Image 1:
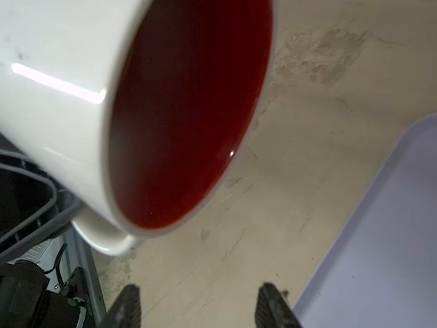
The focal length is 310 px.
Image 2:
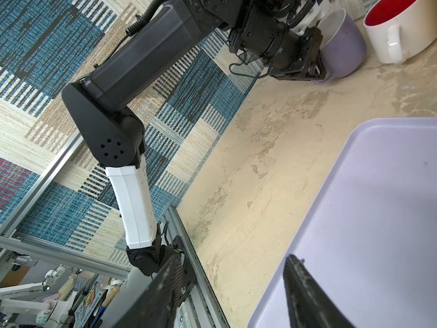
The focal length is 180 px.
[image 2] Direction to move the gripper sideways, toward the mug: right.
